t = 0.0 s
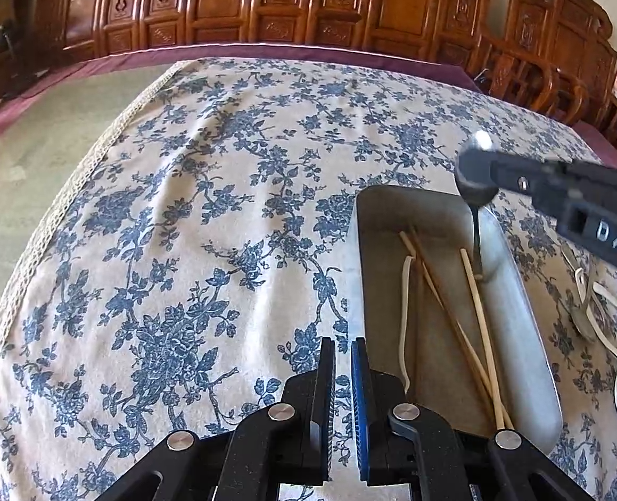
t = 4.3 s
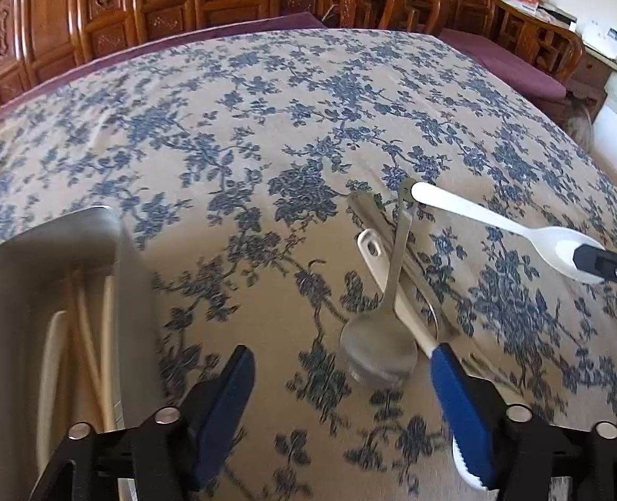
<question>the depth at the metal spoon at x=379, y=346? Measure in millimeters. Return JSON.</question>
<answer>{"result_mm": 157}</answer>
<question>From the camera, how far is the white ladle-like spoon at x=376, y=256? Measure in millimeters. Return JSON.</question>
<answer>{"result_mm": 195}</answer>
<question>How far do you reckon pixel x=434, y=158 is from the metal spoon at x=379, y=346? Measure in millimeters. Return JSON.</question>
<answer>{"result_mm": 195}</answer>
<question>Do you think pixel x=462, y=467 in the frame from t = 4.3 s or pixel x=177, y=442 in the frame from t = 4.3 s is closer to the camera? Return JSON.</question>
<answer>{"result": "pixel x=177, y=442 in the frame from t = 4.3 s"}</answer>
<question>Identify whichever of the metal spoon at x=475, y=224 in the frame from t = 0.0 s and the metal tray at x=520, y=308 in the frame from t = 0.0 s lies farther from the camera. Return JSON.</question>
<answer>{"result": "metal spoon"}</answer>
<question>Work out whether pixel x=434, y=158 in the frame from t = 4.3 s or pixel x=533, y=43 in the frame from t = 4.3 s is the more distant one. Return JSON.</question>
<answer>{"result": "pixel x=533, y=43 in the frame from t = 4.3 s"}</answer>
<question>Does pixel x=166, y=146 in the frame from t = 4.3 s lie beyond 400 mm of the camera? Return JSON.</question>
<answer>{"result": false}</answer>
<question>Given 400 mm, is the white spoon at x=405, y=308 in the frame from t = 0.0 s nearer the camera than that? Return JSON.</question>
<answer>{"result": true}</answer>
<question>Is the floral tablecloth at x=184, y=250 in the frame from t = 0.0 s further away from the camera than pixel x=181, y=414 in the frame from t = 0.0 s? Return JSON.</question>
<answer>{"result": true}</answer>
